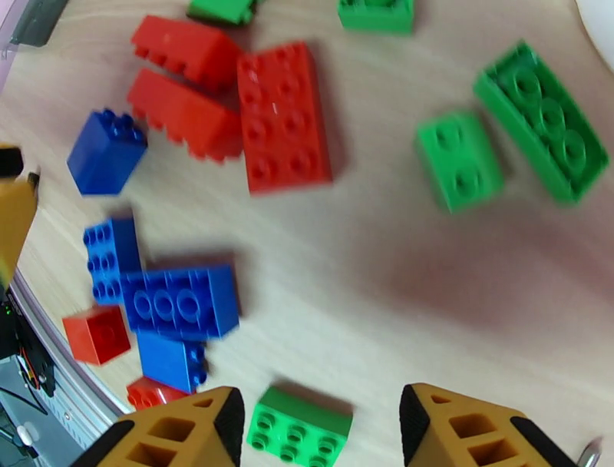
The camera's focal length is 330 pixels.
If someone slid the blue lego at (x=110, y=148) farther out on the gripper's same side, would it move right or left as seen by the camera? left
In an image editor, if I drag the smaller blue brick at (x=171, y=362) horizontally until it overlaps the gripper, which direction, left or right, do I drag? right
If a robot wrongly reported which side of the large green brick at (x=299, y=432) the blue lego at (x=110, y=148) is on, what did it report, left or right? right
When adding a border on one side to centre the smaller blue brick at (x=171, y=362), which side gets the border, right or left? left
